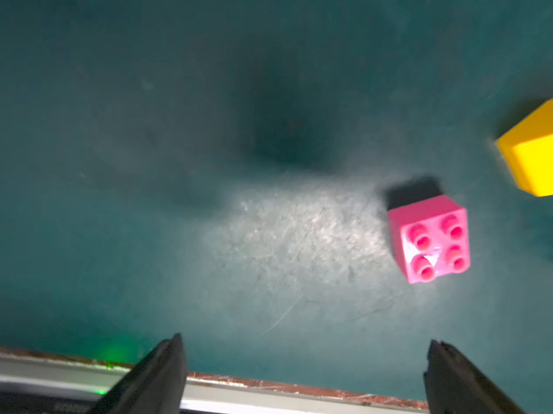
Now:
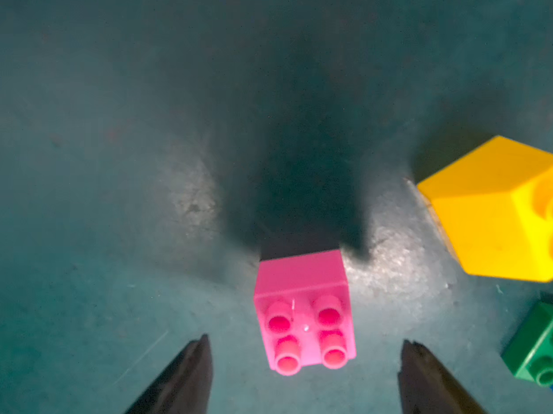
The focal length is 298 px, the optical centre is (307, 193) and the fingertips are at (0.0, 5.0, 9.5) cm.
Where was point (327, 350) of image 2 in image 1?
[454, 259]
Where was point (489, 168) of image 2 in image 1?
out of view
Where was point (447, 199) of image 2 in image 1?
[526, 143]
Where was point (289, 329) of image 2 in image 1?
[429, 246]
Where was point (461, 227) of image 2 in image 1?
[537, 161]
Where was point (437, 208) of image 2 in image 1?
[514, 153]
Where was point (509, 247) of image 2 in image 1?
out of view
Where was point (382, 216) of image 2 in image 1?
[470, 167]
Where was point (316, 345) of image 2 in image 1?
[444, 256]
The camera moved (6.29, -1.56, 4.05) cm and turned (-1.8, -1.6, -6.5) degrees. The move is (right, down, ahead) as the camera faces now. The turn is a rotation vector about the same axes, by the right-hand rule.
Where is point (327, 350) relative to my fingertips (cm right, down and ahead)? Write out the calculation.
Same point in image 1: (454, 259)
Lens distortion: small
With the camera's turn undone = (454, 259) rotated by (1.8, 1.6, 6.5) degrees = (455, 267)
Shift in x = 455 - 327 = 128 px
Pixels from centre = 455 - 307 = 148 px
Depth = (focal length * move right - pixels from centre * move ahead) / shift = (298 * 6.29 - 148 * 4.05) / 128 = (1874.42 - 599.4) / 128 = 1275.02 / 128 = 10.0 cm
Right of the camera ≈ 0.7 cm
Down from the camera ≈ 4.9 cm
From the fingertips = (right, down, depth) - fingertips = (0.7, 4.9, 10.0) - (0.0, 5.0, 9.5) = (0.7, -0.1, 0.5) cm
Would the fingertips close on that exact spot? yes
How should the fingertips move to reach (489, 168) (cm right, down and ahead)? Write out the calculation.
Same point in image 1: out of view, so can't triangulate
Depth ≈ 8.9 cm
Right of the camera = (x - centre x) * depth / focal length = (489 - 307) * 8.9 / 298 = 5.4 cm
Down from the camera = (y - centre y) * depth / focal length = (168 - 193) * 8.9 / 298 = -0.7 cm
From the fingertips = (right, down, depth) - fingertips = (5.4, -0.7, 8.9) - (0.0, 5.0, 9.5) = (5.4, -5.7, -0.6) cm
Would the fingertips close on that exact spot? no
